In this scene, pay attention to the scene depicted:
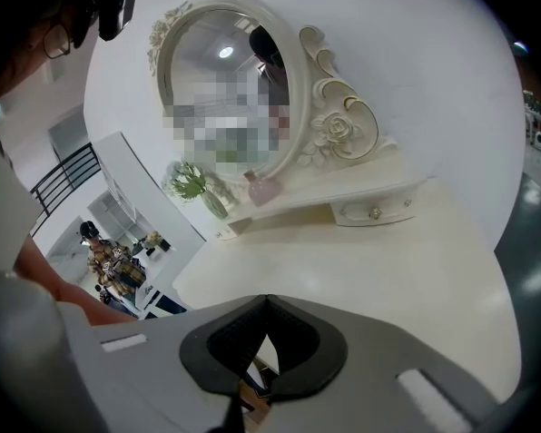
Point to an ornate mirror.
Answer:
(227, 99)

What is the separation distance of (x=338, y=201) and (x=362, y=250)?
0.344 ft

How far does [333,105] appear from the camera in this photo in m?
0.24

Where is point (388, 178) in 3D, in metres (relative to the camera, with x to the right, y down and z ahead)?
(0.207, -0.070, 0.196)

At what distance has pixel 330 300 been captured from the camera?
18.5 cm

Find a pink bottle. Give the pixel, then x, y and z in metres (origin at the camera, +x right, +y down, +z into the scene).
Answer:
(260, 188), at (-0.029, -0.085, 0.409)

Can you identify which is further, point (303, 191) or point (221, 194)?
point (221, 194)

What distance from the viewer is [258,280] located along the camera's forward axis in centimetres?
30.1

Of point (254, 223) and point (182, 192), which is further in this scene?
point (254, 223)

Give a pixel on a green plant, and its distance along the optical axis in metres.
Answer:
[193,182], 0.458 metres

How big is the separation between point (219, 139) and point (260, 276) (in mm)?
495

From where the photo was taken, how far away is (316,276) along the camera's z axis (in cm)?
23.6

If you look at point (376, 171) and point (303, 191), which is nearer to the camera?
point (376, 171)

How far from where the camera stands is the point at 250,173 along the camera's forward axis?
0.40 meters

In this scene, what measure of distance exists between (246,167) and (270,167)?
122 mm

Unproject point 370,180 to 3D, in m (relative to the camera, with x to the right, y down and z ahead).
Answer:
(0.187, -0.070, 0.222)

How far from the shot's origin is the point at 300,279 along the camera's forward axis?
0.25 m

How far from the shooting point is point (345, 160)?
303mm

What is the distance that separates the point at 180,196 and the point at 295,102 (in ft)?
1.59

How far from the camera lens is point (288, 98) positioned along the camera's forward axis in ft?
0.95
